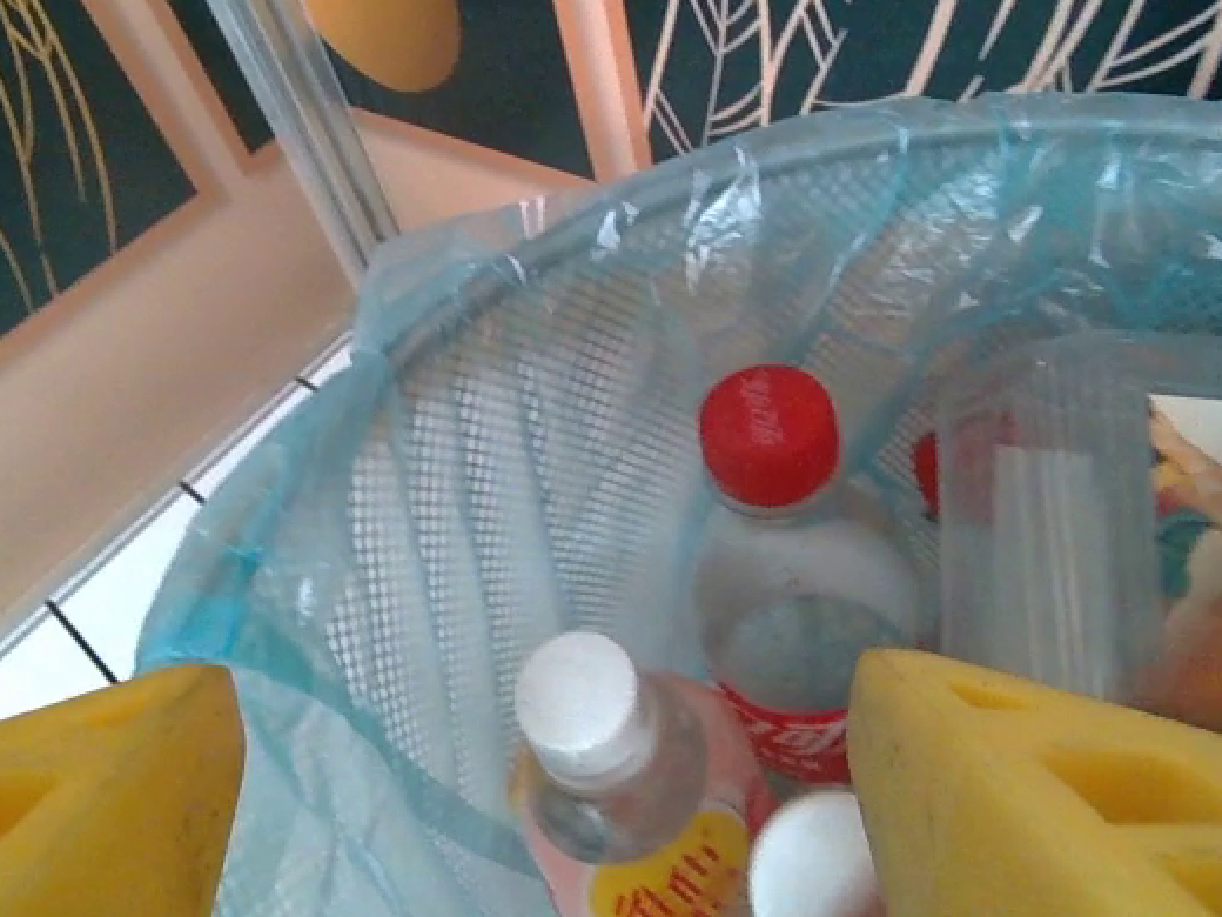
Prompt: Edge to edge, how wide is the white cap at [579, 706]?
Response: 27 millimetres

Prompt: the depth at the light-blue bag?
Response: 206 millimetres

Prompt: Tell me how far into the scene the bottle at [638, 788] sits, measured from the camera.
Response: 211 millimetres

